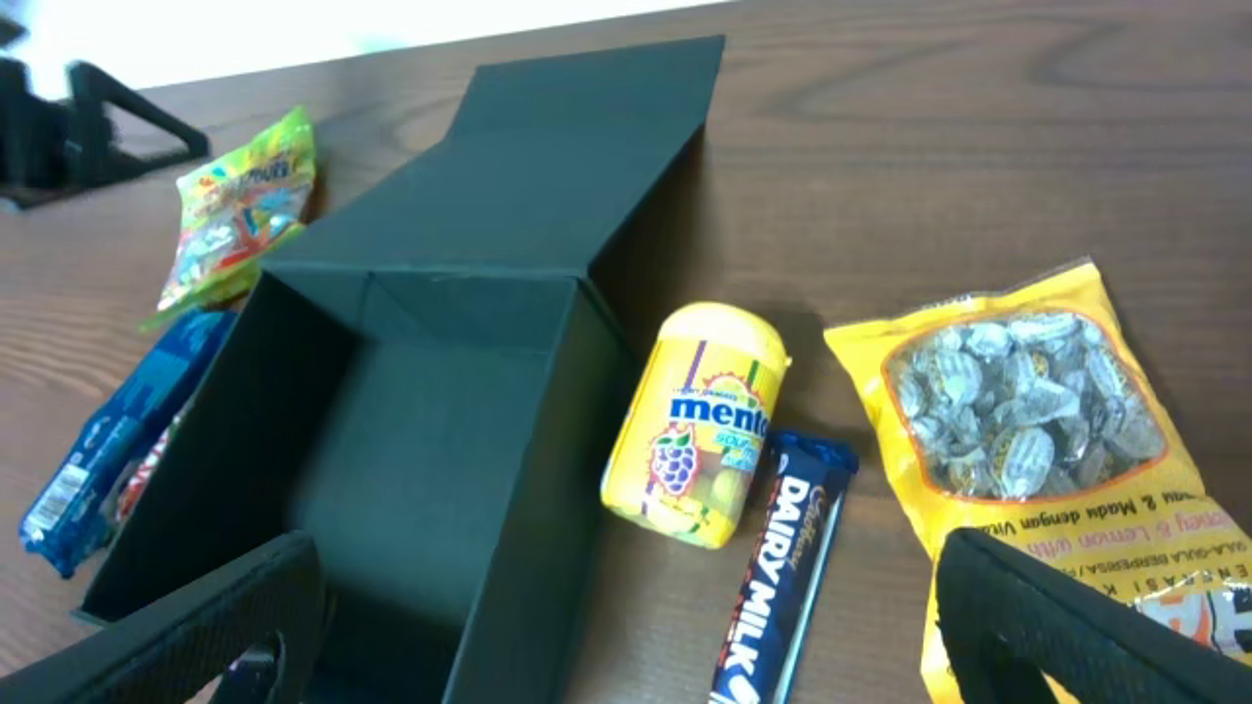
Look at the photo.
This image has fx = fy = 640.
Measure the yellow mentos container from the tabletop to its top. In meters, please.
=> approx. 0.058 meters
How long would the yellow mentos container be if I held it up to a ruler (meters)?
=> approx. 0.094 meters
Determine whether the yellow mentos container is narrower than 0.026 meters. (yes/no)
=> no
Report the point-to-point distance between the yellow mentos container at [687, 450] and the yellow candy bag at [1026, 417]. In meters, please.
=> approx. 0.121 meters
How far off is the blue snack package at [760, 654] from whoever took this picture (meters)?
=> approx. 0.223 meters
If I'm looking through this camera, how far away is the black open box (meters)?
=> approx. 0.366 meters
